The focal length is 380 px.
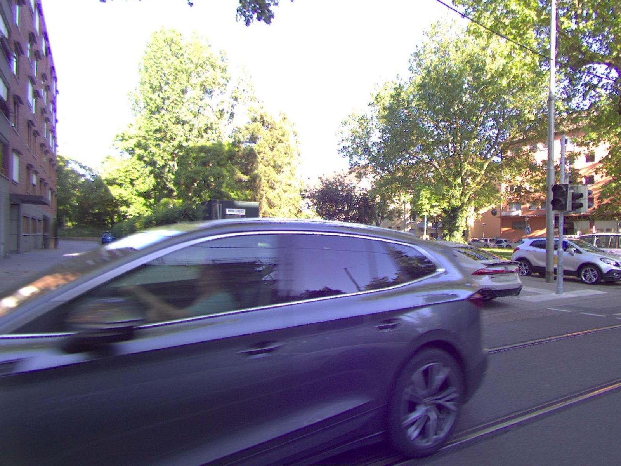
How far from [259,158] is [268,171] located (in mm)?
3118

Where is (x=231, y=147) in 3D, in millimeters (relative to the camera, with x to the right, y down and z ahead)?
(-8004, -8368, 39535)

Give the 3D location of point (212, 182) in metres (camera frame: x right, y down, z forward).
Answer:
(-10.43, -5.16, 41.73)

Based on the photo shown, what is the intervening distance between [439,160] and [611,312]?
135ft

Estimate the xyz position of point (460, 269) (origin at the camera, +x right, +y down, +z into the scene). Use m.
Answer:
(1.27, 0.30, 3.16)

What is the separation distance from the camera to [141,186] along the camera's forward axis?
70.2 m

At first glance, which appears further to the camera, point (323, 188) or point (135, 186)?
point (135, 186)

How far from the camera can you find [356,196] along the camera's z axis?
51246 millimetres

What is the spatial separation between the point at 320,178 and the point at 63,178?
4756cm

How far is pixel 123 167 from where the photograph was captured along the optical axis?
70255mm

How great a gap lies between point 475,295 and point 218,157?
3959 cm

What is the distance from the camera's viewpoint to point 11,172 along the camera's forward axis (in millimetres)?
23751

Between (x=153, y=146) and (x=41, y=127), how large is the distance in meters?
16.5

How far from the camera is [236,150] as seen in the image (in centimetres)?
3947

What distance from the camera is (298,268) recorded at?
107 inches

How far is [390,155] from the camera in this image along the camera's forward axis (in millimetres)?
41283

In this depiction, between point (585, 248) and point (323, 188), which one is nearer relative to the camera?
point (585, 248)

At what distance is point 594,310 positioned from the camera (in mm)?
7566

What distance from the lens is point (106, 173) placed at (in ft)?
223

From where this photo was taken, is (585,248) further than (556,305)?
Yes

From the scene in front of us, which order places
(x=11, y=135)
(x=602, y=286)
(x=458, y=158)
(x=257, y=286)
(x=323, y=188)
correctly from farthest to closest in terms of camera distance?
1. (x=323, y=188)
2. (x=458, y=158)
3. (x=11, y=135)
4. (x=602, y=286)
5. (x=257, y=286)

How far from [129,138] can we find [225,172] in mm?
38819

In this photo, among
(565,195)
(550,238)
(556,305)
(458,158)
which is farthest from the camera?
(458,158)
